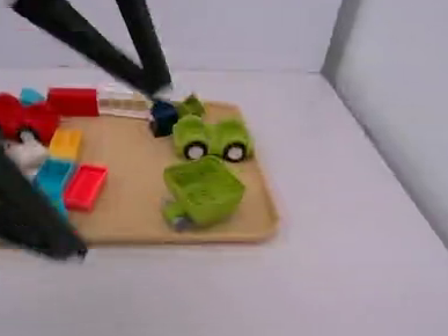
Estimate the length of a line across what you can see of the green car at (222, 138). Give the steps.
Physical size: about 9.4 cm
Endpoints: (173, 136), (251, 140)
Size in the image = sqrt((251 - 173)^2 + (140 - 136)^2) = 78 px
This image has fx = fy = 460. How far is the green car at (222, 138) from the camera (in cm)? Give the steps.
Depth = focal length * physical size / size in the image = 460 * 9.4 / 78 = 55.4 cm
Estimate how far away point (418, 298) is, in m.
0.423
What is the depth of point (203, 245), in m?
0.454
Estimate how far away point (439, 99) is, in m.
0.524
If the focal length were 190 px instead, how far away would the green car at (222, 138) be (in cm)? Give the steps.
Depth = focal length * physical size / size in the image = 190 * 9.4 / 78 = 22.9 cm
